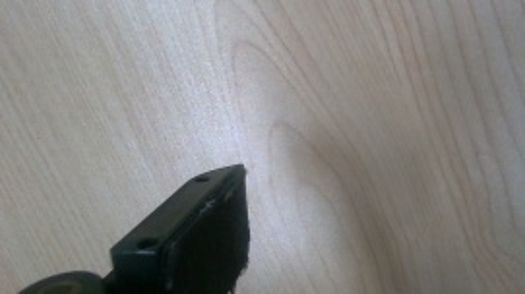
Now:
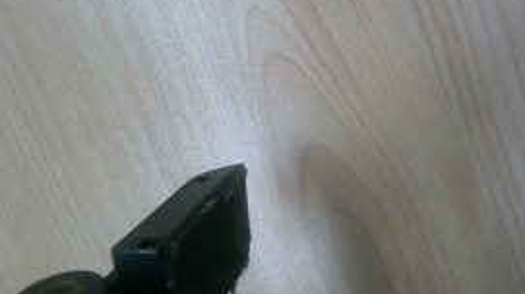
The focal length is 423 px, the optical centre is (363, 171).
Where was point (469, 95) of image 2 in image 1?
[419, 77]
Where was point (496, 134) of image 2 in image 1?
[443, 111]
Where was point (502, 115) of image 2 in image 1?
[448, 94]
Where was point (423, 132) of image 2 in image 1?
[377, 110]
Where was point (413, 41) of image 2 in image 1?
[367, 27]
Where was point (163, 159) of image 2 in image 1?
[142, 137]
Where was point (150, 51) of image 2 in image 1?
[126, 38]
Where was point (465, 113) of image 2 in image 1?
[415, 92]
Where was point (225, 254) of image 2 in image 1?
on the gripper
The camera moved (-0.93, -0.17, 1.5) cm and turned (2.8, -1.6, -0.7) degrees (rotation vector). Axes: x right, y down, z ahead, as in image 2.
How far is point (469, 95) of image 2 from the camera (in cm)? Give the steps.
In image 1: (419, 77)
Lens distortion: small
Without the rotation = (419, 77) rotated by (-2.8, 1.6, 0.7) degrees = (431, 99)
Shift in x = 431 - 469 = -38 px
Pixels from centre = 431 - 363 = 68 px
Depth = (focal length * move right - pixels from centre * move ahead) / shift = (423 * (-0.93) - 68 * 1.5) / (-38) = (-393.39 - 102) / (-38) = -495.39 / (-38) = 13.0 cm
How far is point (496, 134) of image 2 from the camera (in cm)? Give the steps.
In image 1: (443, 111)
Lens distortion: small
Without the rotation = (443, 111) rotated by (-2.8, 1.6, 0.7) degrees = (455, 133)
Shift in x = 455 - 496 = -41 px
Pixels from centre = 455 - 363 = 92 px
Depth = (focal length * move right - pixels from centre * move ahead) / shift = (423 * (-0.93) - 92 * 1.5) / (-41) = (-393.39 - 138) / (-41) = -531.39 / (-41) = 13.0 cm
